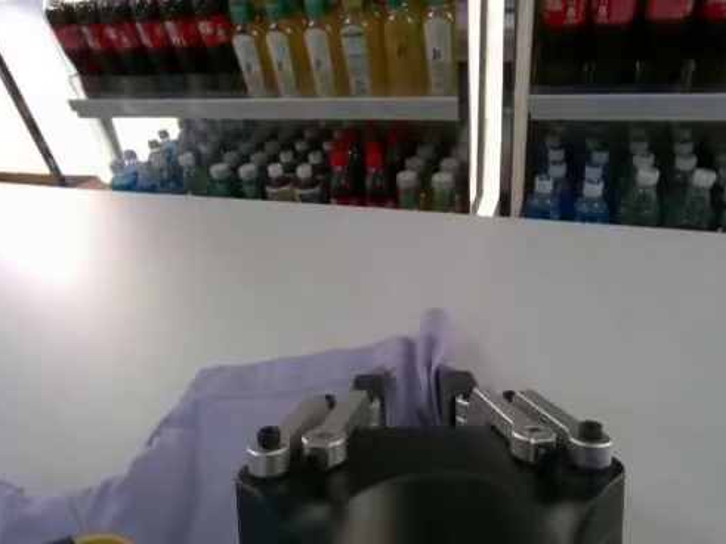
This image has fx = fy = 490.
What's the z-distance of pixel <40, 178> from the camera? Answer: about 2323 millimeters
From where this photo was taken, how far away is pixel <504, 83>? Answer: about 728 millimeters
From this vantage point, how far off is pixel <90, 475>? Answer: about 218 millimeters
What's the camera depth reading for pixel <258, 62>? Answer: about 929 millimeters
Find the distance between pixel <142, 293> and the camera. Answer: about 328 millimeters
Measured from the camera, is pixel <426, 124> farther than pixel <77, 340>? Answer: yes
